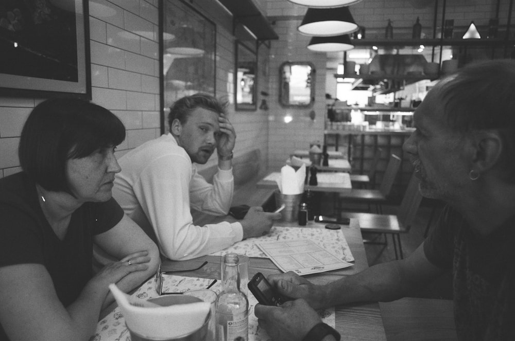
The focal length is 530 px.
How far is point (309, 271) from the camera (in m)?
1.391
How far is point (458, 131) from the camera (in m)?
1.115
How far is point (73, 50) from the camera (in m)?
1.633
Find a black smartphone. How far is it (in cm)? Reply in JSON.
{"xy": [265, 291], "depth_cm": 120.6}
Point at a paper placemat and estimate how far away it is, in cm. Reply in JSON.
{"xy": [294, 233], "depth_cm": 171.3}
